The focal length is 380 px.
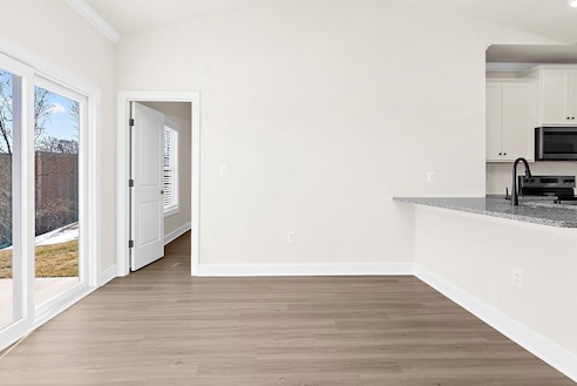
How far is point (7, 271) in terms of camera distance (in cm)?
262

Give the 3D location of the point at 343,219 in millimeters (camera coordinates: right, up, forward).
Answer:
(613, -302, 4250)

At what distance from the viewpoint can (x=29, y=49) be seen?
8.64 ft

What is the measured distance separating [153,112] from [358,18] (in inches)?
107

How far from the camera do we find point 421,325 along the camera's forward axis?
2816 millimetres

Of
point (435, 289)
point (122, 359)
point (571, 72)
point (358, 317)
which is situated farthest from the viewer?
point (571, 72)

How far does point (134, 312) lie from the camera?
3.07m

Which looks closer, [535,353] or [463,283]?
[535,353]

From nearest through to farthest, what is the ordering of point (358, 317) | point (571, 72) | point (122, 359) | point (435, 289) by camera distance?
point (122, 359) < point (358, 317) < point (435, 289) < point (571, 72)

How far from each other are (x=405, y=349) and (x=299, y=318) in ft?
2.75

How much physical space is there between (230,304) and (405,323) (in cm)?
144

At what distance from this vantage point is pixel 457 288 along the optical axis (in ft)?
11.0

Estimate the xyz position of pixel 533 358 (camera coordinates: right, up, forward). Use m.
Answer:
(1.48, -1.00, 2.31)

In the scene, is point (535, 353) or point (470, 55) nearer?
point (535, 353)

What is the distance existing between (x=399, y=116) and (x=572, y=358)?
9.14 ft

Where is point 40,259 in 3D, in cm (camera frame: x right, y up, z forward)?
(-210, -56, 317)

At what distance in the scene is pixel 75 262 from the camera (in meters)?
3.69

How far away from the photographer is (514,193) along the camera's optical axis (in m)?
2.67

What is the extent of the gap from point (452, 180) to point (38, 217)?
13.3 feet

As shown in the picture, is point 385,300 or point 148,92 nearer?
point 385,300

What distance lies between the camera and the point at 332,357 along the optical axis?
2.30 meters

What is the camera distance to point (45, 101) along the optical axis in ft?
10.1

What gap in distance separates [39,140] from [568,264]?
12.3ft
